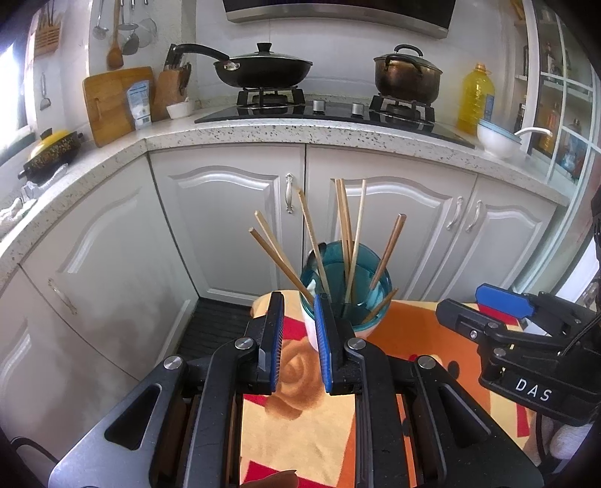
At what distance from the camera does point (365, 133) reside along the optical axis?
415mm

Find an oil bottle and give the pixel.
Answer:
[477,98]

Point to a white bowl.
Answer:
[496, 139]

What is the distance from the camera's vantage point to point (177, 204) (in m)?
0.630

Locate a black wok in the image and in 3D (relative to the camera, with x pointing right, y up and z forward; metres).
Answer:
(263,68), at (-0.093, 0.487, 0.494)

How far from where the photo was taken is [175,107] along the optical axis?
2.094 ft

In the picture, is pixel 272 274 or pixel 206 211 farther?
pixel 272 274

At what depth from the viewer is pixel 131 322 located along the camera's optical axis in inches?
20.48

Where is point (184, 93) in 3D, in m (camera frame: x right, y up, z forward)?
(-0.459, 0.619, 0.708)

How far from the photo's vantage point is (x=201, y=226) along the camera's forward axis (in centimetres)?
67.4

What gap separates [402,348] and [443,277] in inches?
18.69

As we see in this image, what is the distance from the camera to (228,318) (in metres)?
0.912

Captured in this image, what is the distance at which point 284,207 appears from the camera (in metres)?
0.590

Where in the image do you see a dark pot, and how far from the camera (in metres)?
(408, 77), 0.476 metres

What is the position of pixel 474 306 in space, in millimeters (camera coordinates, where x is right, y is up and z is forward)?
(380, -132, 378)

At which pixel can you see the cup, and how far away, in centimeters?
[361, 270], 32.2 centimeters

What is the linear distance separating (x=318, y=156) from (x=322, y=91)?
0.579 meters

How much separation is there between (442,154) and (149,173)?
76.0cm

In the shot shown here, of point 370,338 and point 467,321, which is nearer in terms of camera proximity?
point 467,321

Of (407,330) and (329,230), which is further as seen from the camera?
(329,230)

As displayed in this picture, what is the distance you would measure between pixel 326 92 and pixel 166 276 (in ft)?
3.156

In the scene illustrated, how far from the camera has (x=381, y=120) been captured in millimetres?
489
